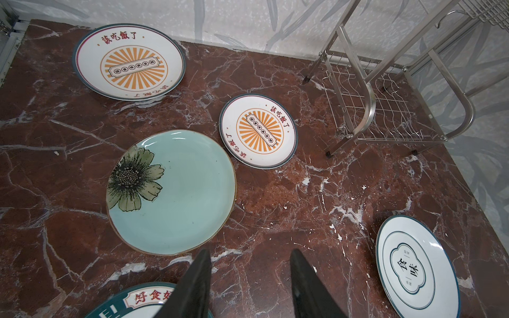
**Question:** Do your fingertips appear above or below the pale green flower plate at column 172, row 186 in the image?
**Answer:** The fingertips appear below the pale green flower plate at column 172, row 186 in the image.

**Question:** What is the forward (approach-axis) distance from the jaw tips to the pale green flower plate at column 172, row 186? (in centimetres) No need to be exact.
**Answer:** I'd say 19 centimetres.

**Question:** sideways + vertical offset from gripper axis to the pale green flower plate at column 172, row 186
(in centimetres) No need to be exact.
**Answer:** Shift 14 centimetres to the left and 9 centimetres down.

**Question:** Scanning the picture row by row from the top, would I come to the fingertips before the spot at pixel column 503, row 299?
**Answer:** Yes.

